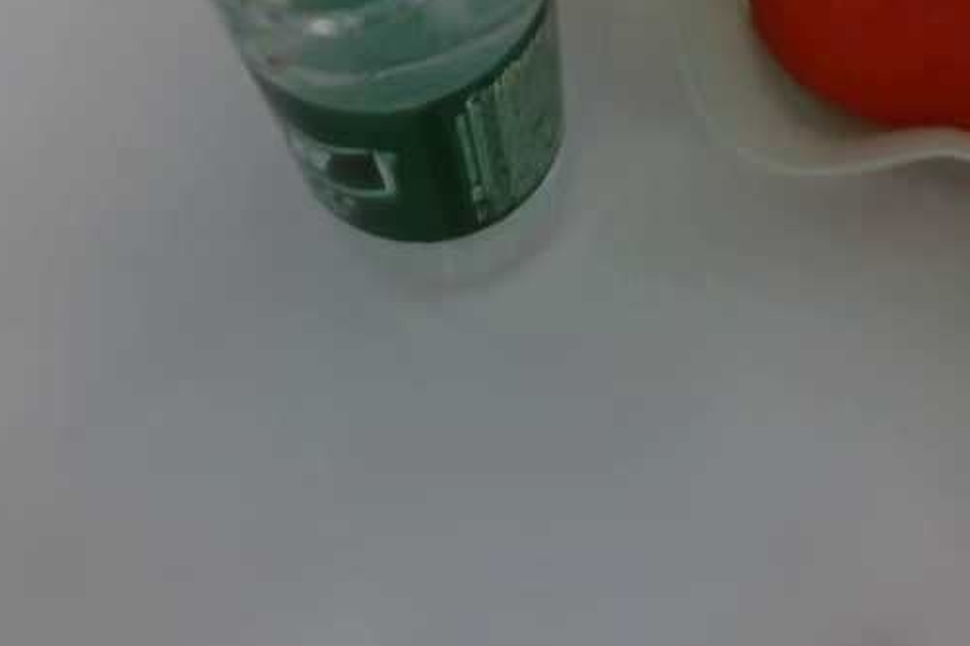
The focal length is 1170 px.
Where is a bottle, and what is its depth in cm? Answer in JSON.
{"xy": [421, 94], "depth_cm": 19.8}
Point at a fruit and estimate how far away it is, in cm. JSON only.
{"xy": [936, 16], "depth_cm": 22.4}
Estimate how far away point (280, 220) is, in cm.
28.0
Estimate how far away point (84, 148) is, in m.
0.291
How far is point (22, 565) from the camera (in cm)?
25.8
